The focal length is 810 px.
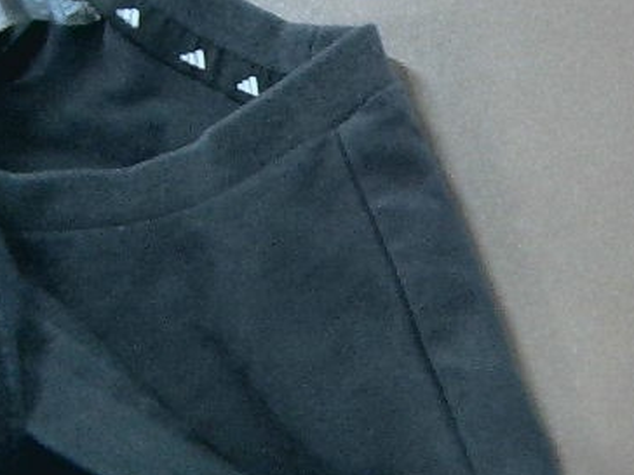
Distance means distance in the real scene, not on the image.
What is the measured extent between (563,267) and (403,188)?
3.9cm

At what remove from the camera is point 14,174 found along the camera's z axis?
7.80 inches

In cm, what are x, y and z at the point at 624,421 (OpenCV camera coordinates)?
(6.1, 3.7, 15.6)

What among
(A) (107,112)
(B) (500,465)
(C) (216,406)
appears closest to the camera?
(B) (500,465)

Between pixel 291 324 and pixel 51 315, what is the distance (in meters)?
0.05

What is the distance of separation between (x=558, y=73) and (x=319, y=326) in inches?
3.10

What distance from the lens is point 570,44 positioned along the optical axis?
17.9 centimetres

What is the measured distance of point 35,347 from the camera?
0.18m

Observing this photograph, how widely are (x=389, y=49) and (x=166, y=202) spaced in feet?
0.21

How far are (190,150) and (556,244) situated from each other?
0.09 metres

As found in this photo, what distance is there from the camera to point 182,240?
0.620 ft

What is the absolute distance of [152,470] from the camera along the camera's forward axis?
0.516ft

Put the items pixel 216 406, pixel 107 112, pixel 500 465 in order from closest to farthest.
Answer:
pixel 500 465 < pixel 216 406 < pixel 107 112

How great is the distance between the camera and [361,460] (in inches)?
6.58

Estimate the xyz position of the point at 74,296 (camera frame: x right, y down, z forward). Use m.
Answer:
(-0.055, 0.013, 0.191)

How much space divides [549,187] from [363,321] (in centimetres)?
5.0

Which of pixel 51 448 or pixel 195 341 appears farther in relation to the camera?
pixel 195 341

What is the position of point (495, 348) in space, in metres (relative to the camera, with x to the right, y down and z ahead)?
(0.037, 0.023, 0.164)

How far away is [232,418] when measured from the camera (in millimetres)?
177

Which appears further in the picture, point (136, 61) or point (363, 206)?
point (136, 61)

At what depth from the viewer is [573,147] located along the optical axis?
0.17 metres

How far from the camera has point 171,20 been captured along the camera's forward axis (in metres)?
0.21

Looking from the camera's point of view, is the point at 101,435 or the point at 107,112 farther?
the point at 107,112
